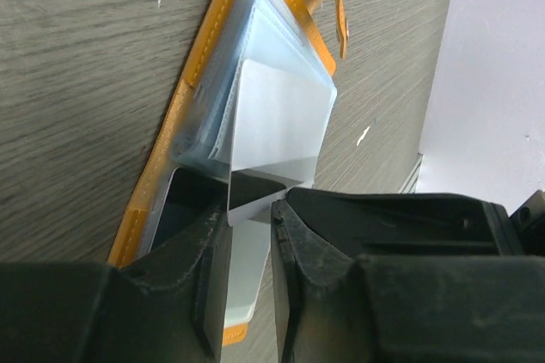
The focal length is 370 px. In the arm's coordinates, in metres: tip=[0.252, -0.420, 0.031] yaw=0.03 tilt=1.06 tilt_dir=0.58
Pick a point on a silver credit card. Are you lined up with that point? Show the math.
Silver credit card: at (280, 118)
Where the gripper would land, going straight down: (248, 203)
Offset right in the picture ≈ 0.025 m
Offset up in the picture ≈ 0.029 m
Picture right, in the arm's axes = (cos(yaw), sin(yaw)) = (cos(0.03), sin(0.03)) = (1.000, 0.030)
Picture up, in the arm's axes = (-sin(yaw), cos(yaw)) = (-0.030, 1.000)
Move = offset right × picture right + offset up × picture up = 0.025 × (1.000, 0.030) + 0.029 × (-0.030, 1.000) = (0.024, 0.030) m
New position = tip + move = (0.252, -0.420) + (0.024, 0.030) = (0.276, -0.390) m
Length of the move = √(0.024² + 0.030²) = 0.038 m
Lined up (within 0.02 m)? 0.038 ≥ 0.02, so no
